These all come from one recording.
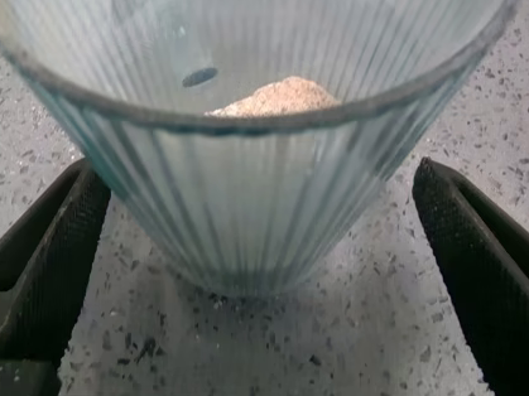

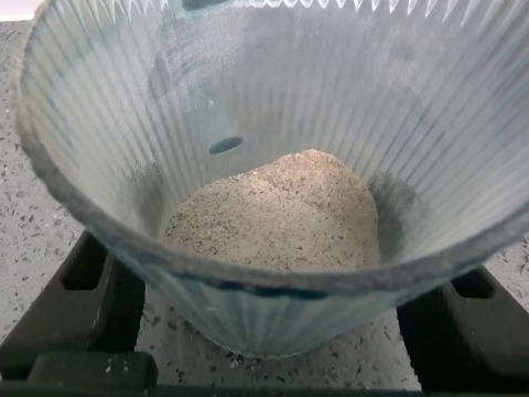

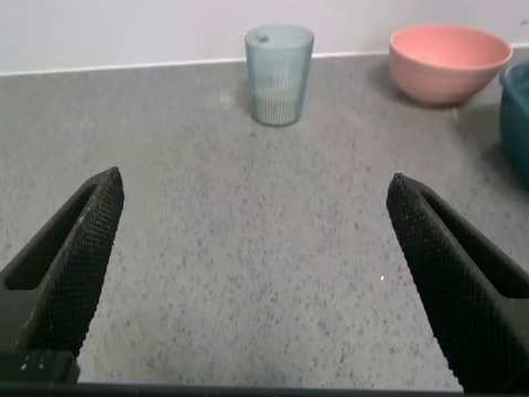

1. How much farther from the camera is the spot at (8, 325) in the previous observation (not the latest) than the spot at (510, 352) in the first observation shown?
4.7 cm
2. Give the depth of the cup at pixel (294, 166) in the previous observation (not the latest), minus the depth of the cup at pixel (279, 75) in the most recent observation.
-27.3 cm
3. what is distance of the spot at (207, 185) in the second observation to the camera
around 15.9 cm
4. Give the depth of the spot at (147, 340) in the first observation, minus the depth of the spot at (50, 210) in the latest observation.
-23.3 cm
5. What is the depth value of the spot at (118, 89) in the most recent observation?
around 57.2 cm
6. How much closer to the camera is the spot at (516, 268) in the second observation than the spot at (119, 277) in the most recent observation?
16.0 cm
